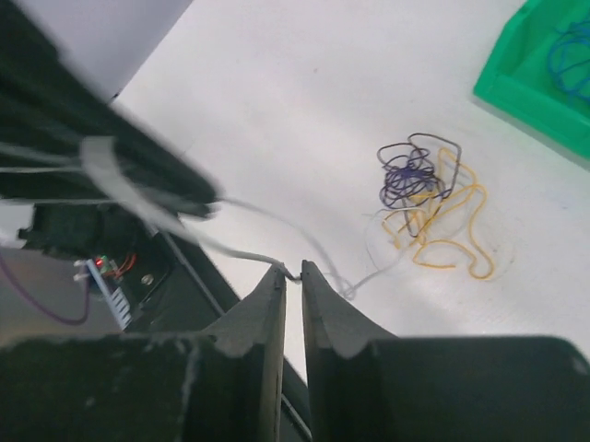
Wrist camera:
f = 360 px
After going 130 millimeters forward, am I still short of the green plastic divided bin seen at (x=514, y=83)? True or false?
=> True.
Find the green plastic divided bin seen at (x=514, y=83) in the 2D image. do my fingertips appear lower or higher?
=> In the 2D image, the fingertips appear lower than the green plastic divided bin seen at (x=514, y=83).
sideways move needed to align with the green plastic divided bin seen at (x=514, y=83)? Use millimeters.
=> 197 millimeters to the right to line up with the green plastic divided bin seen at (x=514, y=83).
